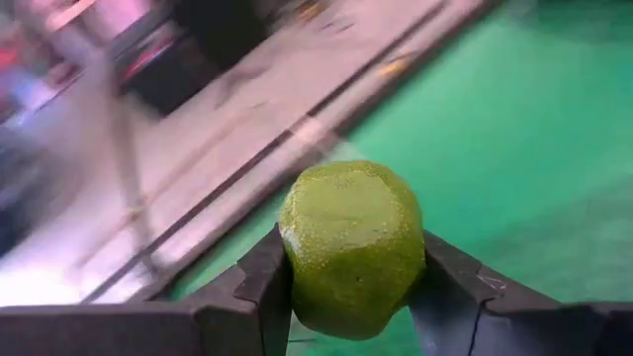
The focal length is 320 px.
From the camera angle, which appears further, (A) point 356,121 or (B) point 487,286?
(A) point 356,121

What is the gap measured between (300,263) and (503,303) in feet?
0.148

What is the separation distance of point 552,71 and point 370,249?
1.374 ft

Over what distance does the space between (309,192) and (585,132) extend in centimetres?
36.0

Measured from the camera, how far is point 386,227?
0.080m

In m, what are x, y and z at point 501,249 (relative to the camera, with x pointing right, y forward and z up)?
(0.168, 0.293, -0.063)

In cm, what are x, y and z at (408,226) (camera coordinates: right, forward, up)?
(2.3, 8.2, -1.2)

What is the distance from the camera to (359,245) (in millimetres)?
78

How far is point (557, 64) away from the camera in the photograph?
374 mm

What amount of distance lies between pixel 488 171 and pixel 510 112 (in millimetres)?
85

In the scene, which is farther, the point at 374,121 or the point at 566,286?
the point at 374,121

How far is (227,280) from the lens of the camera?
67mm

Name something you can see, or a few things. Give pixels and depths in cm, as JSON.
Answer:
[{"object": "green table mat", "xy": [514, 129], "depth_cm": 35.2}, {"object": "dimpled yellow-green lime", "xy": [352, 246], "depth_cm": 7.9}]

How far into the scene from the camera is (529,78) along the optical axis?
1.244 feet

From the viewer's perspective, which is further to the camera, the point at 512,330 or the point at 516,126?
the point at 516,126

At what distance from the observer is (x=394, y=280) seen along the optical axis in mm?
79

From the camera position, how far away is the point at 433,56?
461 millimetres

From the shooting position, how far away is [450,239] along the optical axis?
1.035 ft
